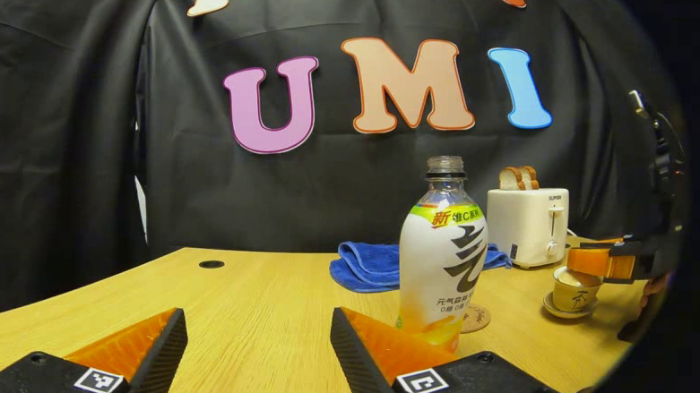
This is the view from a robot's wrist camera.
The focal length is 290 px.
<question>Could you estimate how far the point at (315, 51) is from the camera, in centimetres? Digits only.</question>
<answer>79.4</answer>
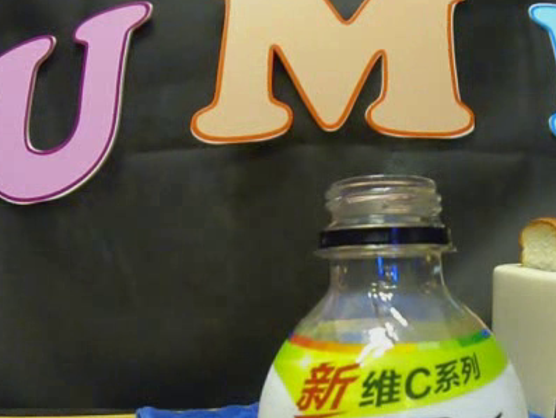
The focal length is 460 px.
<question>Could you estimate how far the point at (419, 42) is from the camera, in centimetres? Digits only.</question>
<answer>62.8</answer>
